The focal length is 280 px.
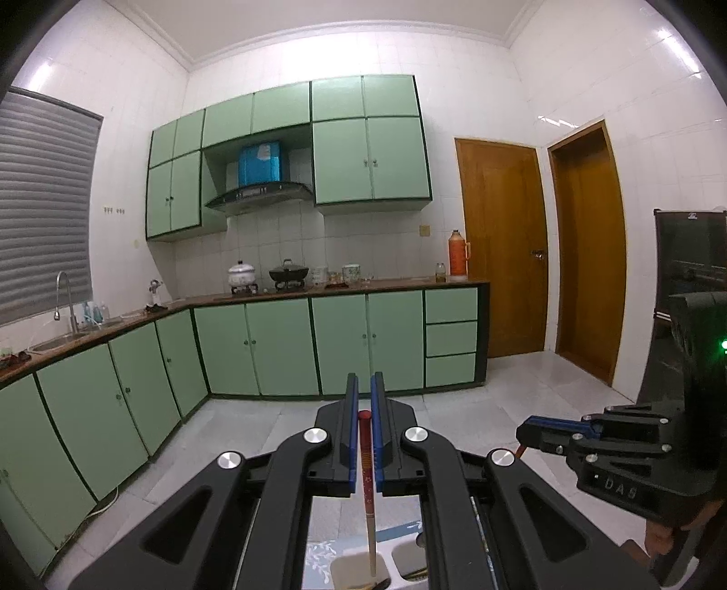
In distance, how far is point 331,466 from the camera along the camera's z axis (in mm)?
69

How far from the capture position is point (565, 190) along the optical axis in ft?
6.382

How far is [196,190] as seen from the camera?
173.5cm

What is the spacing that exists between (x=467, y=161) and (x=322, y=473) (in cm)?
259.2

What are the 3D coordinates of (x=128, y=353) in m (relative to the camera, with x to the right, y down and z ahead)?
(-1.274, 0.244, 1.093)

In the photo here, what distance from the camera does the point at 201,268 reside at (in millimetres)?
2288

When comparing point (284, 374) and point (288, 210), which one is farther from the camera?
point (288, 210)

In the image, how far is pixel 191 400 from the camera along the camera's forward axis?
5.466ft

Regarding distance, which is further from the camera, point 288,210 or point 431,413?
point 288,210

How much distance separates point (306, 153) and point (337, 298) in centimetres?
134.7

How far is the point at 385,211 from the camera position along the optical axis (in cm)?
218.2

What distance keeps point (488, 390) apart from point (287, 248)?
1.952 metres

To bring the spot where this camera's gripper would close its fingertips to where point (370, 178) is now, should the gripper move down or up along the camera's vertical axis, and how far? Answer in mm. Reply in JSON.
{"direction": "up", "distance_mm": 908}

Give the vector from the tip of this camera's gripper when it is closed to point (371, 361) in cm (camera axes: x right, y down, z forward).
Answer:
(5.4, 32.2, 173.0)

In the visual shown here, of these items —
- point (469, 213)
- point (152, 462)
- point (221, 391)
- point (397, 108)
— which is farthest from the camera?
point (469, 213)

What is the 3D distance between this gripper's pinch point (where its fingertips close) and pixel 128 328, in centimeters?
162.9

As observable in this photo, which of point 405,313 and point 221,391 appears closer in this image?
point 405,313

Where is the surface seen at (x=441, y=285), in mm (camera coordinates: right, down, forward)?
(507, -149, 1750)

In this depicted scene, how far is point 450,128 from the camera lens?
79.74 inches

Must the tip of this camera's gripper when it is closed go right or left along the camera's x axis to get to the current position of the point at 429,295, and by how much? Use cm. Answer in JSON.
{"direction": "right", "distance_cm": 42.3}

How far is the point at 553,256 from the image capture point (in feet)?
7.156

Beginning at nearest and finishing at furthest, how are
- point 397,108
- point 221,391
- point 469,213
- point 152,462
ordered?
1. point 152,462
2. point 397,108
3. point 221,391
4. point 469,213

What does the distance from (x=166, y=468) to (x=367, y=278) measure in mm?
2000

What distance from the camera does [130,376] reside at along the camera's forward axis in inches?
42.44

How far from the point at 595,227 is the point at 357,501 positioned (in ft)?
8.644

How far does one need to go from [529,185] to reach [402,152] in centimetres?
137.3

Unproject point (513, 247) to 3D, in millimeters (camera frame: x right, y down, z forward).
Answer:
(1363, -560, 2224)
